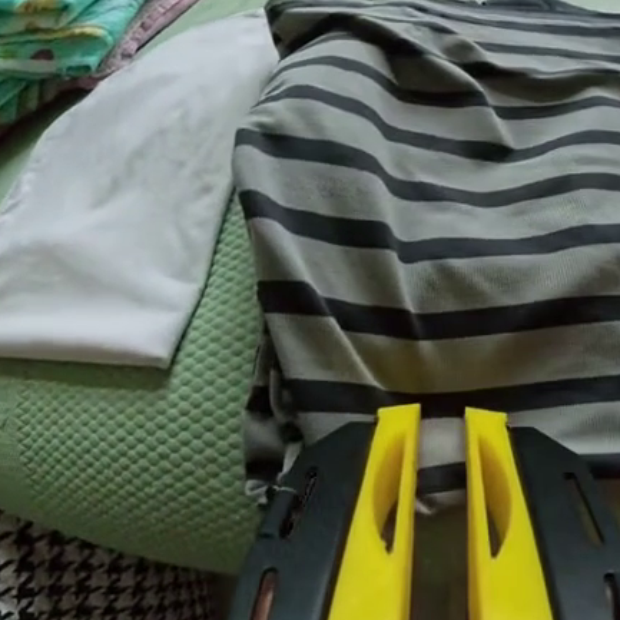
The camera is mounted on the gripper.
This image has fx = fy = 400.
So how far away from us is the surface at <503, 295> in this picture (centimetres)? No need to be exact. 16 centimetres.
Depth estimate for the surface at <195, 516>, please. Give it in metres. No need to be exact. 0.19 metres from the camera.
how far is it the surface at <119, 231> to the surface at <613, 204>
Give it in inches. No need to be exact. Approximately 11 inches.
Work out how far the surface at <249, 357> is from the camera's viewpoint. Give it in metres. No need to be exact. The surface at <249, 357> sits about 0.19 metres away.
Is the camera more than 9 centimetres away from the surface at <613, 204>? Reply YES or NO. YES
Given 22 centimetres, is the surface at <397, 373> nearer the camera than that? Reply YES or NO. YES
